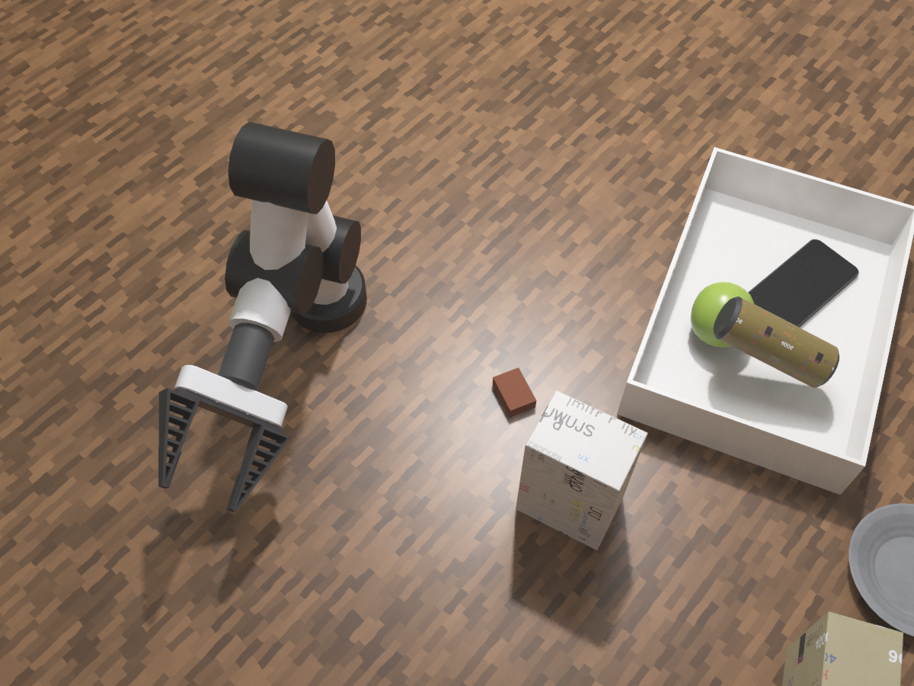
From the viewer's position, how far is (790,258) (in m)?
1.222

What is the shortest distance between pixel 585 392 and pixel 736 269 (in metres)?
0.272

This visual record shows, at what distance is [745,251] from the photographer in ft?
4.060

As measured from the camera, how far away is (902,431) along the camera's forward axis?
1104 mm

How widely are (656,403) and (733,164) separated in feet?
1.231

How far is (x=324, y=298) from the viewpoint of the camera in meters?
1.141

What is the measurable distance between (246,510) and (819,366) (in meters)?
0.652

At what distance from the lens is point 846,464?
1009mm

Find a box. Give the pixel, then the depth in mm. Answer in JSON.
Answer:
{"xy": [577, 469], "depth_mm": 902}

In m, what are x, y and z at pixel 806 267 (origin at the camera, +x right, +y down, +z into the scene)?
(0.444, -0.095, 1.214)

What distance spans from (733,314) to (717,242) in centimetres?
22.2

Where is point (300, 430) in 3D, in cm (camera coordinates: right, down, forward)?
(-18.0, 10.1, 110.1)

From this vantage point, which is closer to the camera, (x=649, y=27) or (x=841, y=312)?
(x=841, y=312)

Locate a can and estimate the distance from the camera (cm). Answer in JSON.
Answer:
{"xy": [776, 342], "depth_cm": 105.2}

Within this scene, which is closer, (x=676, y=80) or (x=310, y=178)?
(x=310, y=178)

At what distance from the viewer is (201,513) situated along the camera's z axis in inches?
41.20

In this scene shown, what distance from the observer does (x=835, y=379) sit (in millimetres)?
1137

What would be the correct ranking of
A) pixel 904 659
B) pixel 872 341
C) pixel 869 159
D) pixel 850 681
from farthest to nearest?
pixel 869 159, pixel 872 341, pixel 904 659, pixel 850 681

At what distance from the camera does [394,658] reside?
3.165ft
